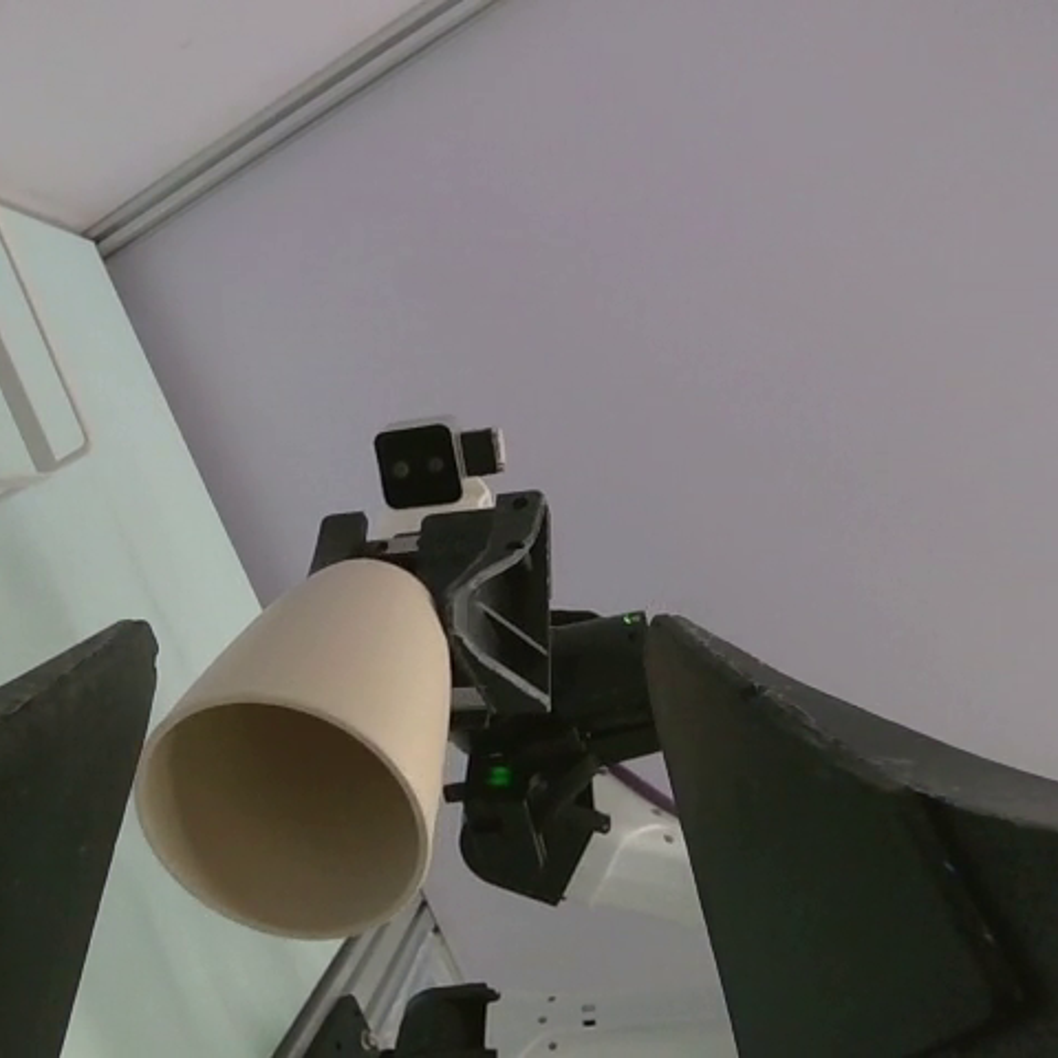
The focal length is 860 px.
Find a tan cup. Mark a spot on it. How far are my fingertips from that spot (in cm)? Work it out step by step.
Where the fingertips would meet: pixel (395, 638), depth ≈ 14.9 cm
Tan cup: pixel (289, 787), depth ≈ 26.3 cm
Forward = object depth − fingertip depth = 26.3 − 14.9 = 11.4 cm
Right of the fingertips ≈ -3.4 cm
Down from the fingertips ≈ 5.9 cm
Total distance = √(forward² + right² + down²) = √(11.4² + (-3.4)² + 5.9²) = 13.3 cm
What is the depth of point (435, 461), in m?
0.43
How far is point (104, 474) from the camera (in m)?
0.70
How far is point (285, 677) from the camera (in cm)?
21.3
